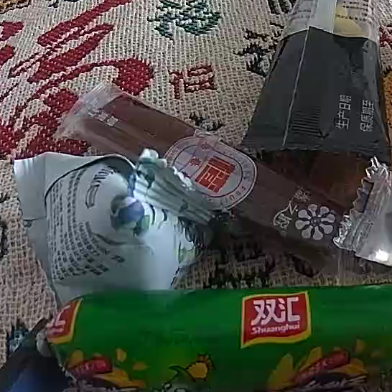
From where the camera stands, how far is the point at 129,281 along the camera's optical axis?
95mm

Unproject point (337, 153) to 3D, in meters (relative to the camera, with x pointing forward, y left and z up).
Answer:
(0.116, -0.038, 0.012)

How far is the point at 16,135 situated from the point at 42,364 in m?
0.102

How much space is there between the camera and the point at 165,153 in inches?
5.03

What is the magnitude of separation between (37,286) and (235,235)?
6.1 centimetres

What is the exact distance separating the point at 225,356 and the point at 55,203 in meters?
0.048

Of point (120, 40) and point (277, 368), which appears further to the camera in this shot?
point (120, 40)

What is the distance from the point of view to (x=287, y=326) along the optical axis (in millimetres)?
83

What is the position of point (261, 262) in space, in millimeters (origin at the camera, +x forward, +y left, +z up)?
(121, -18, -18)

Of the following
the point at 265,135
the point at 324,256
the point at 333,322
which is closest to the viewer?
the point at 333,322

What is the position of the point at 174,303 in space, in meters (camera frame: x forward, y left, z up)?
(0.089, 0.005, -0.022)

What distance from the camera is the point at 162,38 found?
0.189 metres

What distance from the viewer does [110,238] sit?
89mm

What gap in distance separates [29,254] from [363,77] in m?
0.120

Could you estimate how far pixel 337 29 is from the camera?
148mm

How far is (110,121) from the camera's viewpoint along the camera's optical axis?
0.144 m

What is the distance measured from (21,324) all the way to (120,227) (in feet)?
0.180

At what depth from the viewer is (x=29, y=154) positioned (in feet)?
0.512

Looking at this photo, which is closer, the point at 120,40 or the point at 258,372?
the point at 258,372

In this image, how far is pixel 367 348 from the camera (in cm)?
8.2

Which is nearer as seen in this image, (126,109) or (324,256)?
(324,256)

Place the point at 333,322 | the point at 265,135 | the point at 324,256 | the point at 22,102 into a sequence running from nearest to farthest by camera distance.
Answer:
the point at 333,322
the point at 324,256
the point at 265,135
the point at 22,102
